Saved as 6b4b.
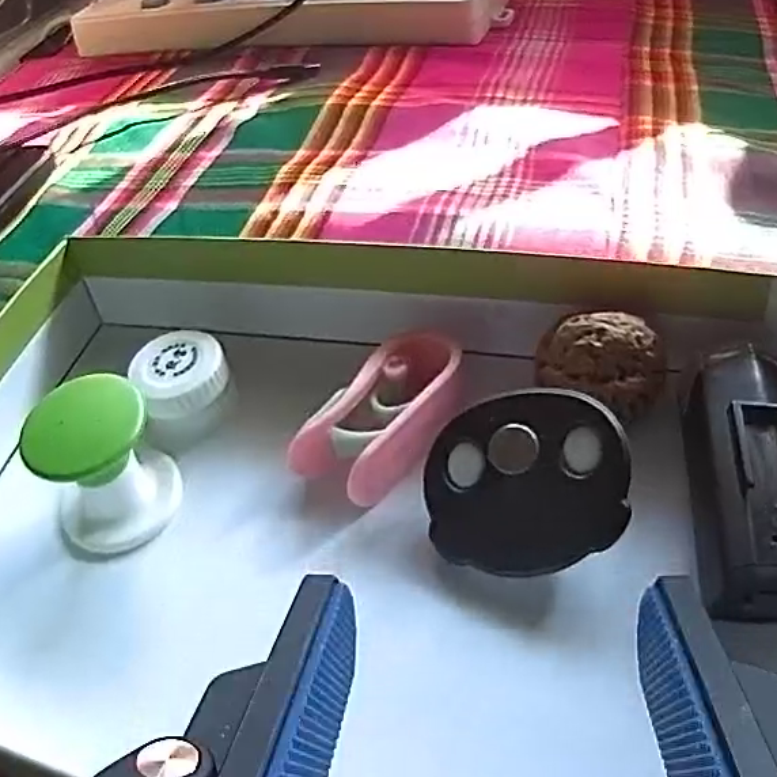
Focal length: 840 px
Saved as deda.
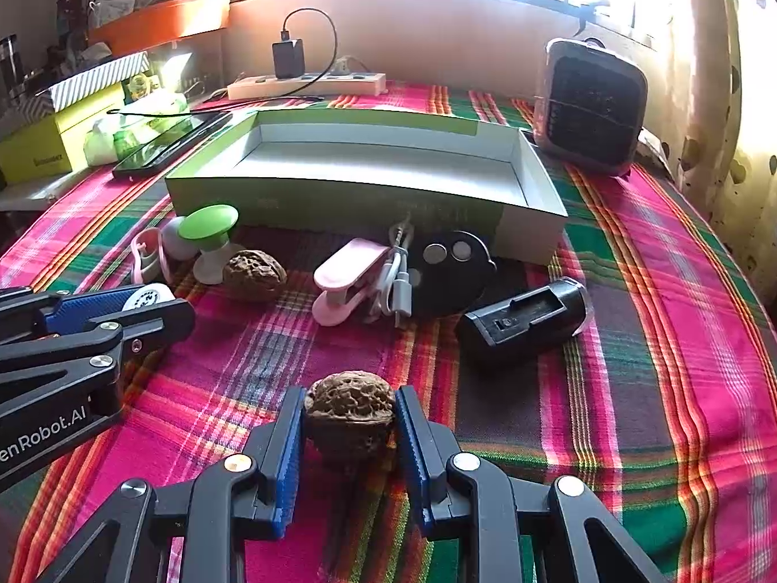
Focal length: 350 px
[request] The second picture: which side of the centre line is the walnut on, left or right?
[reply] left
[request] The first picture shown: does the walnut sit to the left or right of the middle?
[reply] right
